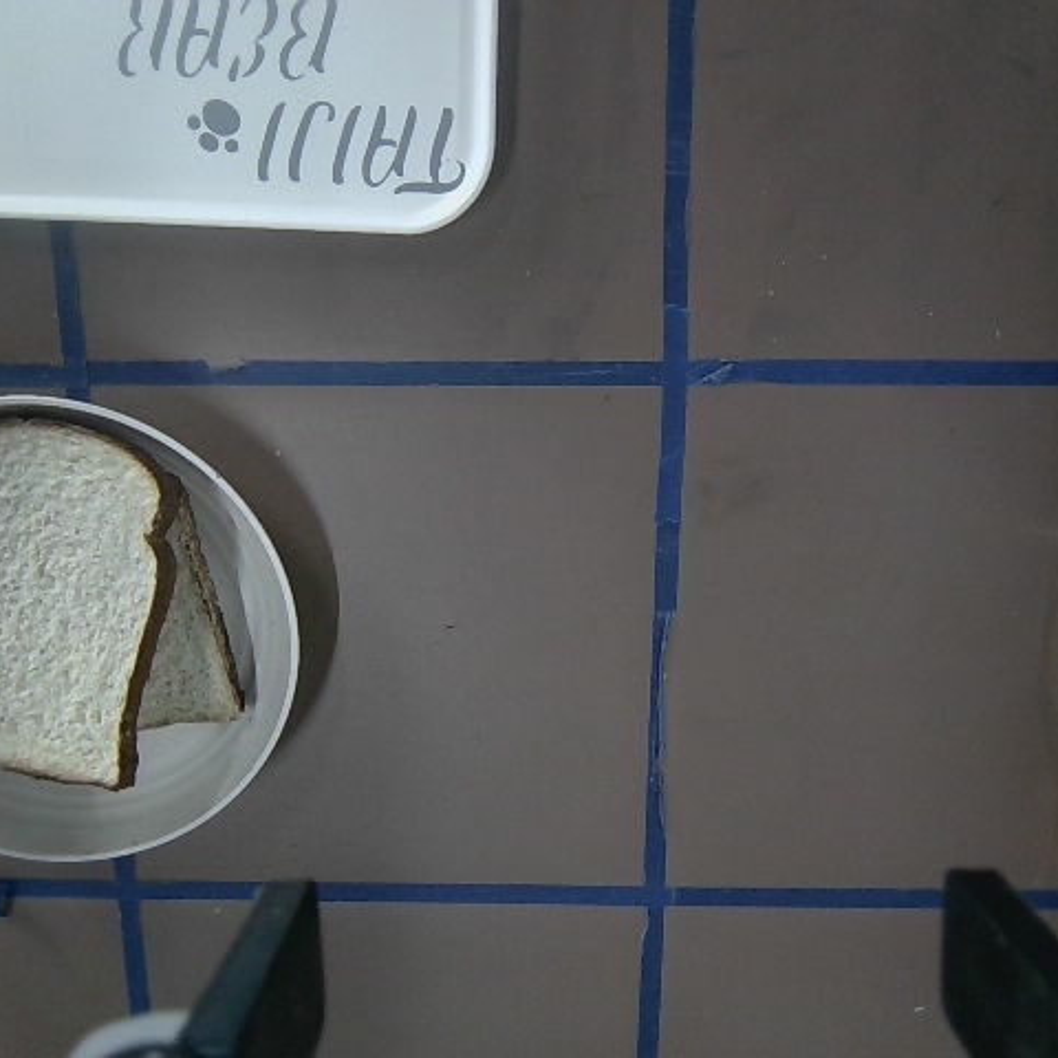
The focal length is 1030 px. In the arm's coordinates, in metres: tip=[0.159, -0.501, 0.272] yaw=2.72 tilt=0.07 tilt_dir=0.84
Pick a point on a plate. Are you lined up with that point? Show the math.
Plate: at (195, 765)
Going straight down, the gripper lands at: (591, 552)
Error right in the image ≈ -0.176 m
Error up in the image ≈ -0.091 m
Image right, in the arm's axes = (cos(yaw), sin(yaw)) = (cos(2.72), sin(2.72)) = (-0.912, 0.409)
Image up, in the arm's axes = (-sin(yaw), cos(yaw)) = (-0.409, -0.912)
Move = error right · image right + error up · image up = -0.176 · (-0.912, 0.409) + (-0.091) · (-0.409, -0.912) = (0.198, 0.011) m
New position = tip + move = (0.159, -0.501) + (0.198, 0.011) = (0.357, -0.490) m
Length of the move = √(0.198² + 0.011²) = 0.198 m
Lined up (within 0.02 m)? 0.198 ≥ 0.02, so no
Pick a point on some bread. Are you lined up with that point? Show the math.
Bread: at (27, 594)
Going straight down, the gripper lands at: (591, 552)
Error right in the image ≈ -0.225 m
Error up in the image ≈ -0.006 m
Image right, in the arm's axes = (cos(yaw), sin(yaw)) = (cos(2.72), sin(2.72)) = (-0.912, 0.409)
Image up, in the arm's axes = (-sin(yaw), cos(yaw)) = (-0.409, -0.912)
Move = error right · image right + error up · image up = -0.225 · (-0.912, 0.409) + (-0.006) · (-0.409, -0.912) = (0.208, -0.087) m
New position = tip + move = (0.159, -0.501) + (0.208, -0.087) = (0.367, -0.588) m
Length of the move = √(0.208² + (-0.087)²) = 0.225 m
Lined up (within 0.02 m)? 0.225 ≥ 0.02, so no
